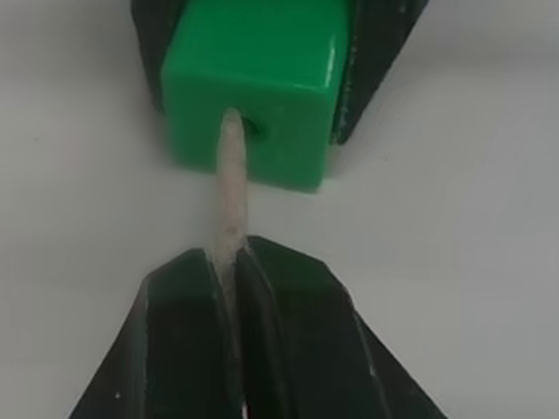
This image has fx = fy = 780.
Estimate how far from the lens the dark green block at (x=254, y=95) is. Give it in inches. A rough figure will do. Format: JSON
{"answer_in": 5}
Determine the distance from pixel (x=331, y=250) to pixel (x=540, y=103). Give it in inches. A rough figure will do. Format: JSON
{"answer_in": 2}
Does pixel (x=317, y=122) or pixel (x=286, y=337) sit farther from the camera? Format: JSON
{"answer": "pixel (x=317, y=122)"}
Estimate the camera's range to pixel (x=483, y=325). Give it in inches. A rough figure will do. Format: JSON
{"answer_in": 5}
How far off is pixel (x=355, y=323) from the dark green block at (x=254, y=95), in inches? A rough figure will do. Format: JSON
{"answer_in": 2}
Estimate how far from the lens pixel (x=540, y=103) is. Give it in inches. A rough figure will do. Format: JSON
{"answer_in": 6}
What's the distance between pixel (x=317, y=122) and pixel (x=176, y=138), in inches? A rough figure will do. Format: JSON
{"answer_in": 1}
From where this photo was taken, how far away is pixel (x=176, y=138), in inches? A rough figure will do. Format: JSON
{"answer_in": 5}
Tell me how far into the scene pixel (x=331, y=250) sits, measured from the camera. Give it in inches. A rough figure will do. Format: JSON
{"answer_in": 5}
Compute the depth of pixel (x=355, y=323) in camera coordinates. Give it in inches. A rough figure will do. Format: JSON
{"answer_in": 3}
